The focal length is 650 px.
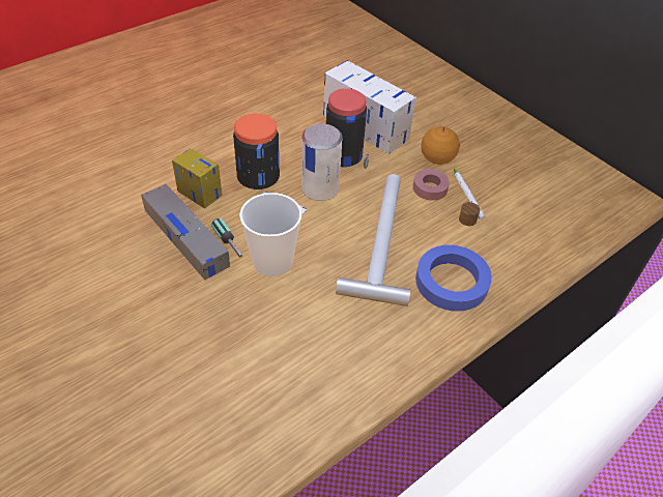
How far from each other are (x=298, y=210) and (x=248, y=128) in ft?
0.654

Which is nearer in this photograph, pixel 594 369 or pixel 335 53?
pixel 594 369

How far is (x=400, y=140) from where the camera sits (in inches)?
48.45

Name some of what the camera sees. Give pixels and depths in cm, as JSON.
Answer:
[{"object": "box", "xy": [197, 177], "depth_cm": 106.3}, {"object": "screwdriver", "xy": [225, 234], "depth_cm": 104.6}, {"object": "jar", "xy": [348, 122], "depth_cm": 111.6}]

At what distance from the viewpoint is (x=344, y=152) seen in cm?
116.5

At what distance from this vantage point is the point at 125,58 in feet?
4.626

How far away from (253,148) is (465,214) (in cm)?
37.0

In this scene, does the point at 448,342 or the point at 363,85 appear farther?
the point at 363,85

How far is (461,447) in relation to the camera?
0.472 m

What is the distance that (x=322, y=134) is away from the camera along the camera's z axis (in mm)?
1065

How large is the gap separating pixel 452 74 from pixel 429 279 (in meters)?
0.612

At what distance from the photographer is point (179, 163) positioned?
1078 mm

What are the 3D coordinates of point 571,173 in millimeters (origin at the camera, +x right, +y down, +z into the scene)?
(445, -139, 1210)

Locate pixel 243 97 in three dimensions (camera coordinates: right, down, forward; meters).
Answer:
(-0.179, -0.308, 1.330)

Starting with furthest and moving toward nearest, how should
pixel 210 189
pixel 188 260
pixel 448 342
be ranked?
1. pixel 210 189
2. pixel 188 260
3. pixel 448 342

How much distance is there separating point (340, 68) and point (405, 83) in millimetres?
206

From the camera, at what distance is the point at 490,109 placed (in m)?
1.336

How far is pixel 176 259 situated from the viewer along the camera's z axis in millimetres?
1033
